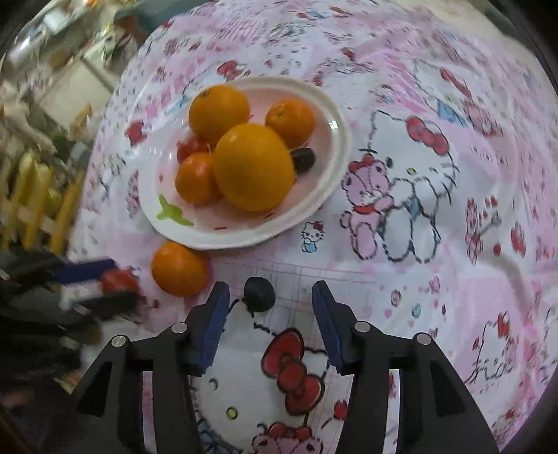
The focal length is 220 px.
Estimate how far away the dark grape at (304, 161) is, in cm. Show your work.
Real size ≈ 1.9 cm
Edges: (301, 147), (307, 171)
Size in the image = √((307 − 301)² + (171 − 147)²) = 25 px
Depth = focal length × real size ÷ size in the image = 220 × 1.9 ÷ 25 = 16.7 cm
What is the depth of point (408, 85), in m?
0.162
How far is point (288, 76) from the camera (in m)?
0.209
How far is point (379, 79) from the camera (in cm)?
17.7
